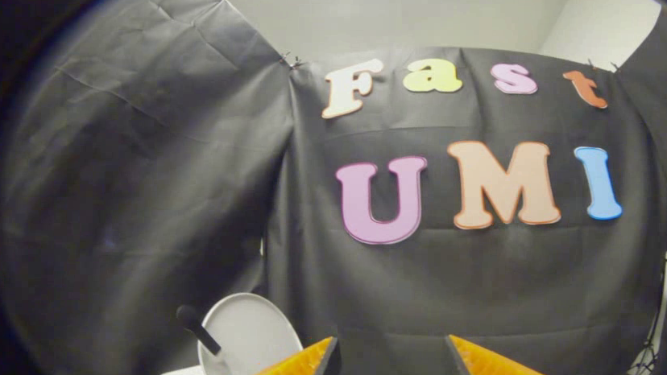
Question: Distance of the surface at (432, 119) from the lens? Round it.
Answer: 72 centimeters

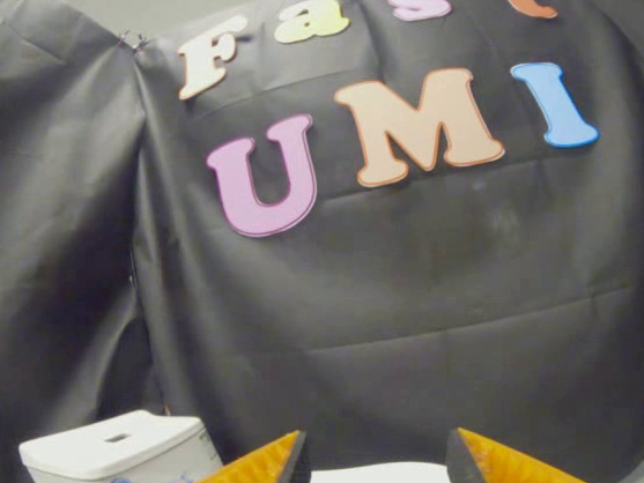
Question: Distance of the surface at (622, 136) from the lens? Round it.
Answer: 59 centimeters

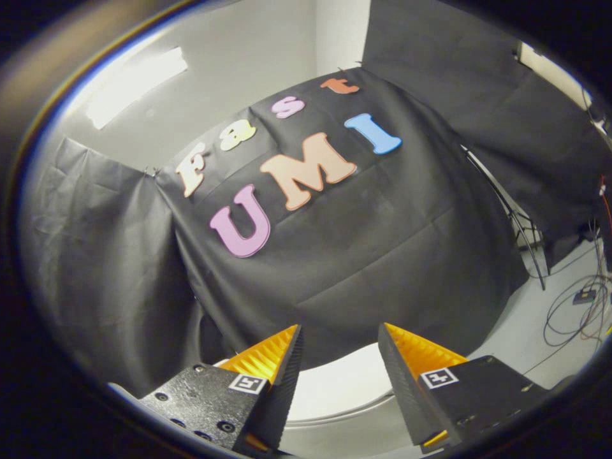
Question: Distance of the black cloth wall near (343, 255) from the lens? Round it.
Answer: 65 centimeters

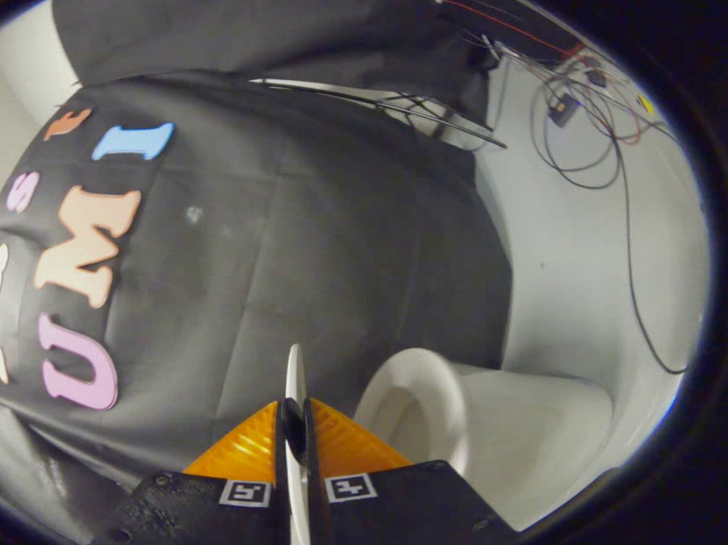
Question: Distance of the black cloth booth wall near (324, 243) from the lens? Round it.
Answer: 51 centimeters

